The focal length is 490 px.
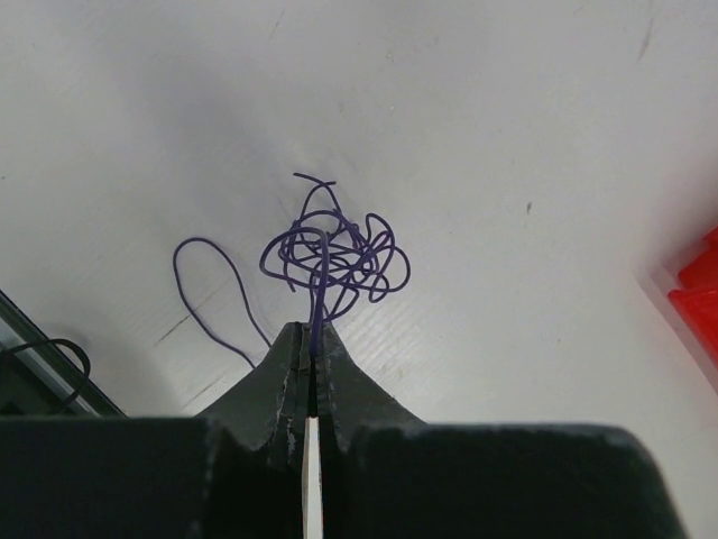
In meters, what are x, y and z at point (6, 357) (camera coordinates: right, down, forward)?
(-0.207, 0.052, 0.268)

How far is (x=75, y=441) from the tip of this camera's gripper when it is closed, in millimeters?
117

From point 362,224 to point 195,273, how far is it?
104 millimetres

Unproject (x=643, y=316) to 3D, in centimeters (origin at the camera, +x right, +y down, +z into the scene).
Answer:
(18.6, 3.0, 33.6)

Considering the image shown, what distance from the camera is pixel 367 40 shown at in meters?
0.28

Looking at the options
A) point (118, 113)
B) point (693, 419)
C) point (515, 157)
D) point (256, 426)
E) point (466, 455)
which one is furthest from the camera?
point (693, 419)

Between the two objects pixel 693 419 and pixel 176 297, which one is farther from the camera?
pixel 693 419

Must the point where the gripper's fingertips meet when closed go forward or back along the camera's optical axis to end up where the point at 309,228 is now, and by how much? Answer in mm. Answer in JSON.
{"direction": "forward", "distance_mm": 139}

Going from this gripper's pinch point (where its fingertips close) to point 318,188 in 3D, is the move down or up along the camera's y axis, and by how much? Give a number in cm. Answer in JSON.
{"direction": "up", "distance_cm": 6.6}

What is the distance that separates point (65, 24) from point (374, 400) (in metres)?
0.28

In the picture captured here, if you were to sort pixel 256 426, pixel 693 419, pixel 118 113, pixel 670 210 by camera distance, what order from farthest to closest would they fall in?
pixel 693 419, pixel 670 210, pixel 118 113, pixel 256 426

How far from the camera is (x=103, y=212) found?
271 millimetres

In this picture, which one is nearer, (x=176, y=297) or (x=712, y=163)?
(x=176, y=297)

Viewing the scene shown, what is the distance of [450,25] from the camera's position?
0.952 ft

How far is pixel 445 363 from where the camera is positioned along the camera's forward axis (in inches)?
12.47

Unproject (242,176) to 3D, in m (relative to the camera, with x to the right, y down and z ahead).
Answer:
(-0.069, -0.054, 0.281)

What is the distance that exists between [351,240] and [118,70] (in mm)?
164

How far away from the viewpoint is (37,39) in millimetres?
254

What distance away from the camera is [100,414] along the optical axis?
0.28 meters

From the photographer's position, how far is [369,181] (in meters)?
0.29

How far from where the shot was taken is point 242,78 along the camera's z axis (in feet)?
0.90

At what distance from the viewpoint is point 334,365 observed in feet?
0.35

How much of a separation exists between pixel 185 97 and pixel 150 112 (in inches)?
0.85

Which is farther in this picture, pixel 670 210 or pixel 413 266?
pixel 670 210

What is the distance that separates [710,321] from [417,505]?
1.119 feet

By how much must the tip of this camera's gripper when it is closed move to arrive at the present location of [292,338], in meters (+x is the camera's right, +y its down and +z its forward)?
(-0.003, -0.001, -0.025)

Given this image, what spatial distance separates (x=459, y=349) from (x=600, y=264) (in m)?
0.11
